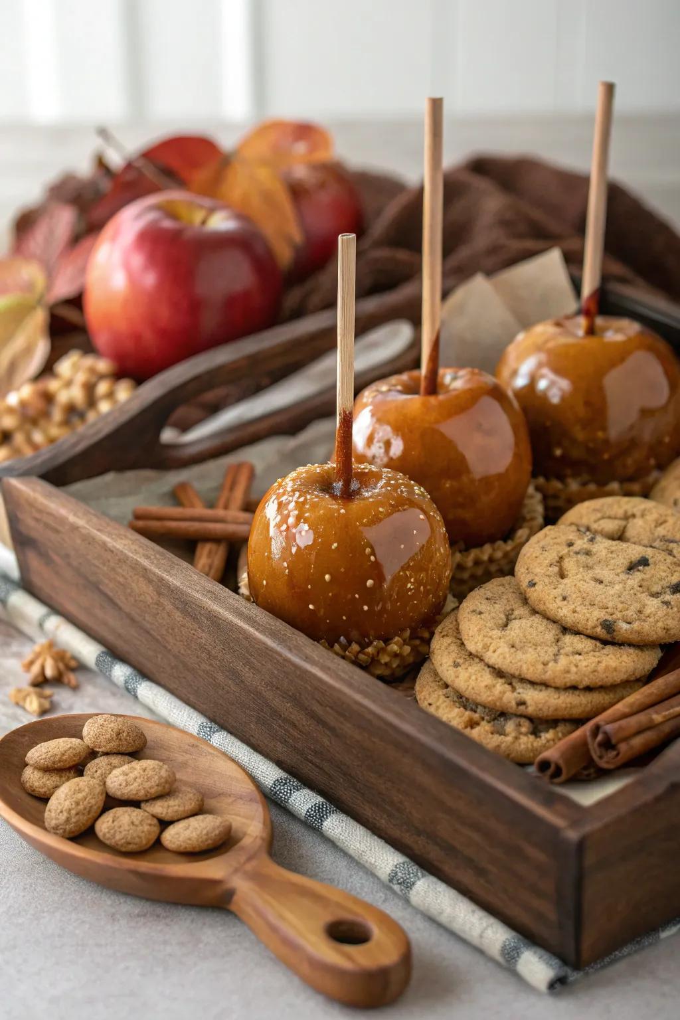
In this photo, of the caramel apple at column 348, row 534 and the red apple at column 176, row 281, the one closer to the camera is the caramel apple.
The small round cookie at column 512, row 685 and the red apple at column 176, row 281 sit about 35.4 centimetres from each other.
Along the camera's viewing axis, the surface at column 295, row 736 is 58.5 centimetres out.
